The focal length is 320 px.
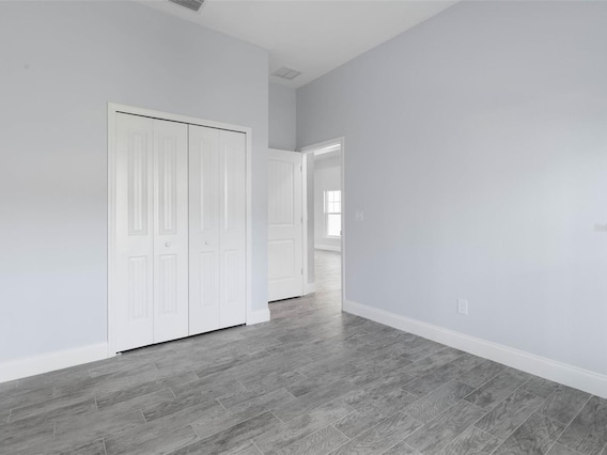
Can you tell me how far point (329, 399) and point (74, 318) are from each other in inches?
83.7

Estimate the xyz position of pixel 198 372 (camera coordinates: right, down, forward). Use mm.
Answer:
(-823, 1127, 2452)

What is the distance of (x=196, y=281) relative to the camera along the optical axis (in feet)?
10.4

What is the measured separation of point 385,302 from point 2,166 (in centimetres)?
366

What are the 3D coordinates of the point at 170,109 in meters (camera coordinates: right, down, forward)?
(-1.28, -1.13, 3.00)

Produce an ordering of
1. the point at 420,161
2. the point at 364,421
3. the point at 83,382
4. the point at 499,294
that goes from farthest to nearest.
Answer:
1. the point at 420,161
2. the point at 499,294
3. the point at 83,382
4. the point at 364,421

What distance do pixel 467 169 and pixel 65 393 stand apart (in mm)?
3597

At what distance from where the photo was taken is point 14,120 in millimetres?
2279

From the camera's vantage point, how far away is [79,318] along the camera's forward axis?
256 centimetres

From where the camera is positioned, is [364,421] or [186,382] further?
[186,382]

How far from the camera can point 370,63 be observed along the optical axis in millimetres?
3768

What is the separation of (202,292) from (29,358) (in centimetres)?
141

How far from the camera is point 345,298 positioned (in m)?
4.12

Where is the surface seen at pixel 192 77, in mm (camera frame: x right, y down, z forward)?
(-1109, -1500, 3144)

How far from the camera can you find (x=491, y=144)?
2766mm

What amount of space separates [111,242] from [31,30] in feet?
5.62

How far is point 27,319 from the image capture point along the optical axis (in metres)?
2.34

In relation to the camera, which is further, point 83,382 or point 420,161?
point 420,161

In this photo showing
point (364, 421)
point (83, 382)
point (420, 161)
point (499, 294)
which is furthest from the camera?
point (420, 161)

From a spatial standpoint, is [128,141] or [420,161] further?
[420,161]

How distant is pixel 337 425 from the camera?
1.85 m

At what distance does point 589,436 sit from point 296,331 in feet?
7.37

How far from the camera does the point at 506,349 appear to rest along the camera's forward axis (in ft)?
8.84
